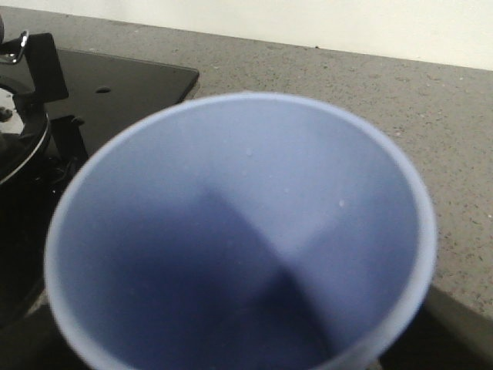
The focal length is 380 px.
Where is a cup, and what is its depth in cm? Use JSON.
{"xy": [239, 230], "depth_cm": 12.7}
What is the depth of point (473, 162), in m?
0.28
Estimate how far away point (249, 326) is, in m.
0.14
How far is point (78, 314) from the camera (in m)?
0.07
